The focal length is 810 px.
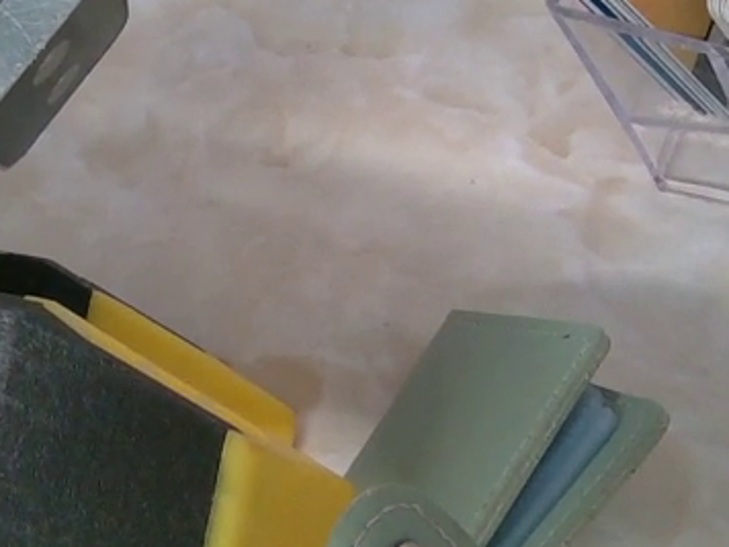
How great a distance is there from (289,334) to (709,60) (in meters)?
0.129

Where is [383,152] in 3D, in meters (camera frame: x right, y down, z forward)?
(0.006, -0.036, 0.247)

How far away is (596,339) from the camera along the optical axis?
0.149 metres

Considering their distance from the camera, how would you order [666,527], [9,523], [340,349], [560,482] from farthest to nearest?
[340,349], [666,527], [560,482], [9,523]

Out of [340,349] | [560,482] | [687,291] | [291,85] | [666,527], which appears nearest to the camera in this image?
[560,482]

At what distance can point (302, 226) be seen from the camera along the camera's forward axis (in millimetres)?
247

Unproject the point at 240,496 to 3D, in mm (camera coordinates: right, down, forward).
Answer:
(-17, 31, 110)

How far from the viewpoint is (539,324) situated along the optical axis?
6.50 inches

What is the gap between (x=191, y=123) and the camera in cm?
28.0

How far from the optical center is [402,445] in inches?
7.08

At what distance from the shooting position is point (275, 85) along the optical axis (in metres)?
0.273

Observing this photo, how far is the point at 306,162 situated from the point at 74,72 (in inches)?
4.28

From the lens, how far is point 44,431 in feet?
0.337

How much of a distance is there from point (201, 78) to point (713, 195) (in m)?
0.173

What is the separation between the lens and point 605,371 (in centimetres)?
19.8

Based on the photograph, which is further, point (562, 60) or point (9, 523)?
point (562, 60)

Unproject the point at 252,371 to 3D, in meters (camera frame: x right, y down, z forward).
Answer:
(-0.032, 0.029, 0.233)

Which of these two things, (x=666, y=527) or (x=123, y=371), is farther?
(x=666, y=527)

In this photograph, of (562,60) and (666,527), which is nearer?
(666,527)

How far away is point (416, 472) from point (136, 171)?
0.162 meters

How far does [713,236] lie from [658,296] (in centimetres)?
2.1

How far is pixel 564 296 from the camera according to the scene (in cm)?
21.0

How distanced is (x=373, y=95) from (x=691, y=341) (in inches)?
4.83
